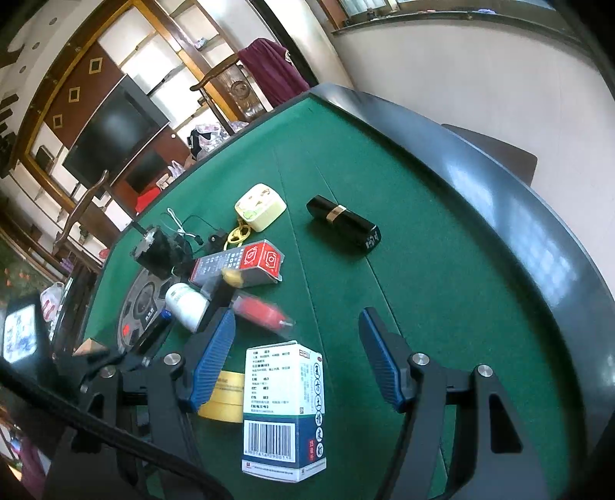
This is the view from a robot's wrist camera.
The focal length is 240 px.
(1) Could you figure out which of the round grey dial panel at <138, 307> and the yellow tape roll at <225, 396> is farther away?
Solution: round grey dial panel
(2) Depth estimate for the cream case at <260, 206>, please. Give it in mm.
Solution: 236
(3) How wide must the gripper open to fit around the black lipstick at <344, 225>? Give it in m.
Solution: 0.019
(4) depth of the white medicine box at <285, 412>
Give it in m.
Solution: 0.096
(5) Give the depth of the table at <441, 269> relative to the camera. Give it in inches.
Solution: 5.0
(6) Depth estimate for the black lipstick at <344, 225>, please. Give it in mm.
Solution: 175
